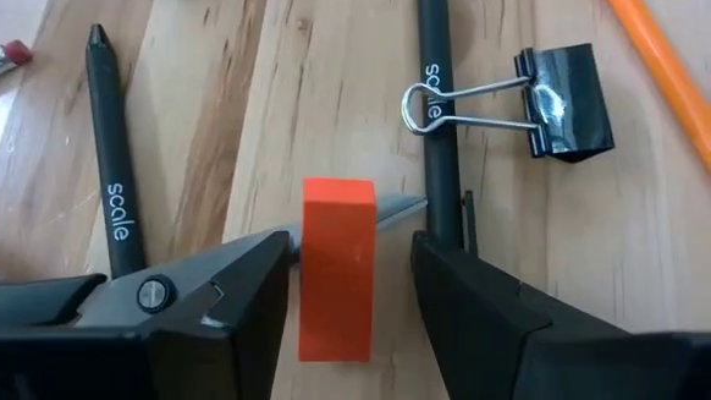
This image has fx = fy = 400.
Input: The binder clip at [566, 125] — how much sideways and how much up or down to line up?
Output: Right: 5.9 cm / up: 3.3 cm
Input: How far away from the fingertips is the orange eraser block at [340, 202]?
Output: ~2.0 cm
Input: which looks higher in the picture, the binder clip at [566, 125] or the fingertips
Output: The binder clip at [566, 125]
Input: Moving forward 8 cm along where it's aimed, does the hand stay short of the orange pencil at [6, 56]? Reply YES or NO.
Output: NO
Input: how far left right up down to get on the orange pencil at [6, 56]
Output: Left: 12.5 cm / up: 5.0 cm
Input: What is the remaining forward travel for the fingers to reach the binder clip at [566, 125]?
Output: ~1.4 cm
